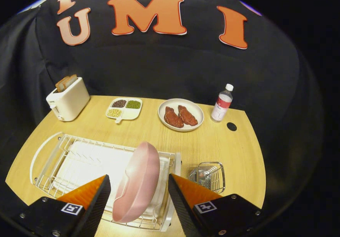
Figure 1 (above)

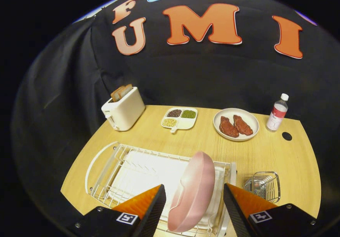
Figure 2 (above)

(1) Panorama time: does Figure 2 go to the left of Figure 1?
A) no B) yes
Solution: B) yes
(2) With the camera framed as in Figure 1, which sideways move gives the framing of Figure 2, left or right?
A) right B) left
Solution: B) left
